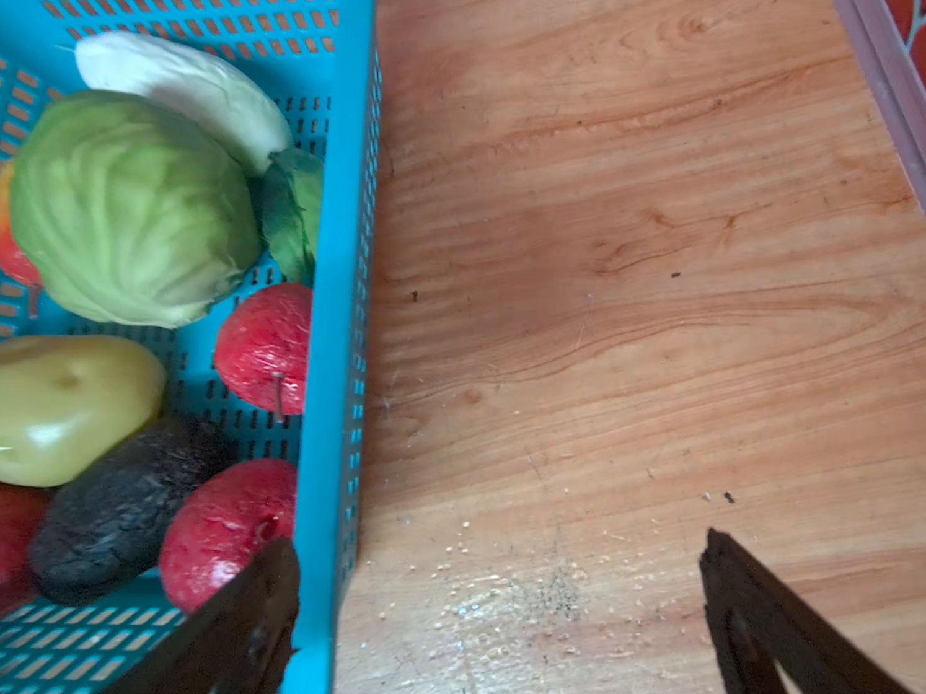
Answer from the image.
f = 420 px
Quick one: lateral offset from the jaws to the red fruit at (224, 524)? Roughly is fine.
left by 4 in
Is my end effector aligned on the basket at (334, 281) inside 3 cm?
no
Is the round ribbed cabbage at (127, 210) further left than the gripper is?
yes
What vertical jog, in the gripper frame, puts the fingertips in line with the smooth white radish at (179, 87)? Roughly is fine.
up by 4 in
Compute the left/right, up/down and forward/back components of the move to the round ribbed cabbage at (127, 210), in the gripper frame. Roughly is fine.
left by 6 in, up by 2 in, forward by 4 in
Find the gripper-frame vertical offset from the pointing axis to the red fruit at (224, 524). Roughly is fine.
down by 2 in
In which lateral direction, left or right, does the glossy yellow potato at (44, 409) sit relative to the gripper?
left
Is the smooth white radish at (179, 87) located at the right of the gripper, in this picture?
no
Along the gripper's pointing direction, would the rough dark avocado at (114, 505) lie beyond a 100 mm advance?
no
